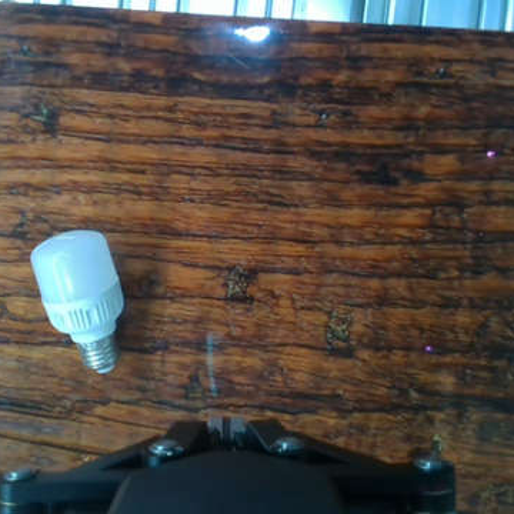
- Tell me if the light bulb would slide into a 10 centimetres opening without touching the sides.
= Yep
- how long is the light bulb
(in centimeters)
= 9.7
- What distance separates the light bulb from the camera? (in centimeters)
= 39.7
